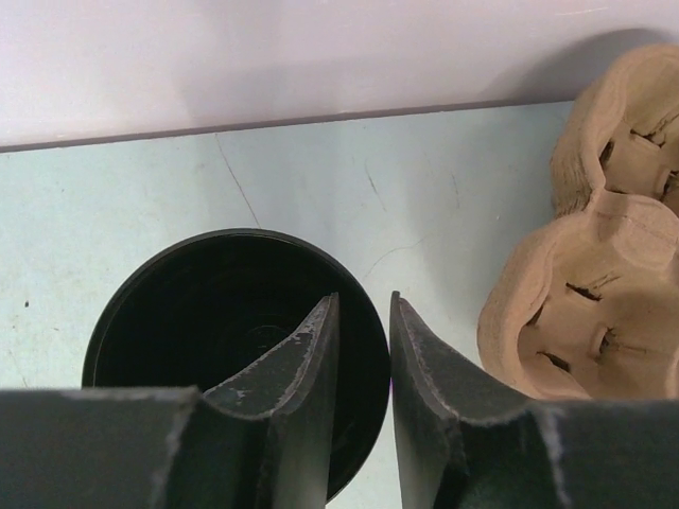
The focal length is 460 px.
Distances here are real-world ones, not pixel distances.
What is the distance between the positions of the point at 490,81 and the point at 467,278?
13.3cm

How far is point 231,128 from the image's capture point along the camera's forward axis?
31.1cm

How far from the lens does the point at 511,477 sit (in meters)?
0.033

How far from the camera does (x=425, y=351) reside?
0.319 feet

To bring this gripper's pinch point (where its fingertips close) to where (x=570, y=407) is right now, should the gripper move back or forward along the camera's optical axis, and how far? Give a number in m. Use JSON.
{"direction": "back", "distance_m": 0.117}

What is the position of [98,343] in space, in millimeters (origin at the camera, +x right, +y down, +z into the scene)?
(-70, 26, 137)

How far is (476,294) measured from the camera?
0.293m

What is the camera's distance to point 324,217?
0.969 feet

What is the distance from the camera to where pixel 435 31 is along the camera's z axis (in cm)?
24.1

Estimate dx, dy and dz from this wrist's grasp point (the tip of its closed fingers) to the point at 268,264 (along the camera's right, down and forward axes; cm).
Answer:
(-3.4, -1.3, 2.3)

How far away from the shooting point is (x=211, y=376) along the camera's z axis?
188mm

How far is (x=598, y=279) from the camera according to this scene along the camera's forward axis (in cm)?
24.8

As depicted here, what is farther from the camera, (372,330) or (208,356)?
(208,356)

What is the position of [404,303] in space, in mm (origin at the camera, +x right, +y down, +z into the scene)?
(19, 14, 134)

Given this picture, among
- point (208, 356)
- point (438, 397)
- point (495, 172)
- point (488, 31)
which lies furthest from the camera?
point (495, 172)

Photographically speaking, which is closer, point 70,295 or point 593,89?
point 593,89

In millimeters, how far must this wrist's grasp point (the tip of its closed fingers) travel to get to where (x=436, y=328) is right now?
151

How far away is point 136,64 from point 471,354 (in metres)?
0.251

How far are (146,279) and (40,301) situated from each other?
0.570 feet

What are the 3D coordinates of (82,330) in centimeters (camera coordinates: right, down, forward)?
(-14.9, 4.4, 27.4)

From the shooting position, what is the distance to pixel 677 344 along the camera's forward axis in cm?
22.0

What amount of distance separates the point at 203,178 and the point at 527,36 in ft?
0.698

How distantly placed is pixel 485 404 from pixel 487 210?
253mm

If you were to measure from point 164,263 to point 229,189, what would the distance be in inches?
6.06

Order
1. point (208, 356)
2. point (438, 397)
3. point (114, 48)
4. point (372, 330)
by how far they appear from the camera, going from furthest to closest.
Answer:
point (114, 48), point (208, 356), point (372, 330), point (438, 397)

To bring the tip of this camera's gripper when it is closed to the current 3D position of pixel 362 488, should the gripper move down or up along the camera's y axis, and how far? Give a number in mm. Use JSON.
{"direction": "down", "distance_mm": 121}

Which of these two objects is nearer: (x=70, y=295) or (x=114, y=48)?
(x=114, y=48)
